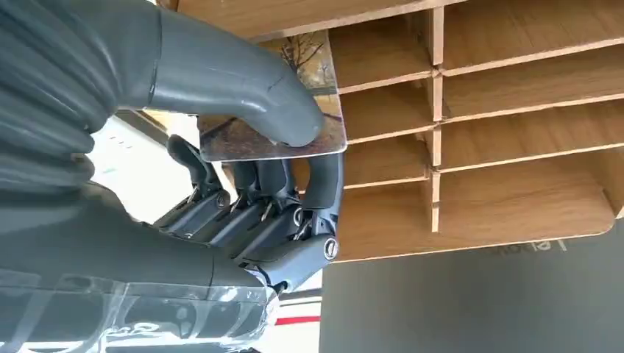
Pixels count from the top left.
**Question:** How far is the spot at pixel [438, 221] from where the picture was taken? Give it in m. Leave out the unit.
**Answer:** 0.207

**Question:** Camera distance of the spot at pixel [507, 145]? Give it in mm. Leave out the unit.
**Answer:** 164

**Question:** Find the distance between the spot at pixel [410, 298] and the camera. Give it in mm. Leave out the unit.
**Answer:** 254

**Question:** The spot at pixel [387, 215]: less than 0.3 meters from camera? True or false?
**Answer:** True.

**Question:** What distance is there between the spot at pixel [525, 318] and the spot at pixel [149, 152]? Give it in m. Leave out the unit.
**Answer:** 0.328

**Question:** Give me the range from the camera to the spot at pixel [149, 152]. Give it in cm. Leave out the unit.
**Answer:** 28.5

